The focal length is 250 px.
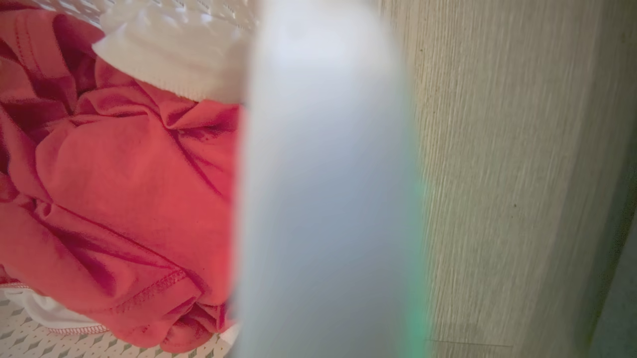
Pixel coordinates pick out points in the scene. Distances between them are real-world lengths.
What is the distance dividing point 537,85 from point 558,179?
0.209ft

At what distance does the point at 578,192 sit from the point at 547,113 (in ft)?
0.19

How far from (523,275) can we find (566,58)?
146mm

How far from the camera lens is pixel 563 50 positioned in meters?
0.14

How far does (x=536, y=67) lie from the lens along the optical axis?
0.15 metres

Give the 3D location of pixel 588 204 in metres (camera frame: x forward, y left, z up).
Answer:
(0.156, -0.182, -0.018)

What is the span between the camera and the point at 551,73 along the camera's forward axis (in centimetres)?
14.7

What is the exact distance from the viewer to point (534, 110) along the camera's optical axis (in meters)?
0.15

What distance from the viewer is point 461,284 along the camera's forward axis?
7.03 inches

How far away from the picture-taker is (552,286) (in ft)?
0.55

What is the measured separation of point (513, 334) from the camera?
178 millimetres

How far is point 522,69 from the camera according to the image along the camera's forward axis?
0.15m

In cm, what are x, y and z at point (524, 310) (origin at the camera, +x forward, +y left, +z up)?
(17.4, -15.2, -9.7)

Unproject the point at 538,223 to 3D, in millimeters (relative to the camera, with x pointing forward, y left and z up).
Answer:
(165, -152, -31)

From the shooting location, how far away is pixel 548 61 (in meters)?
0.14
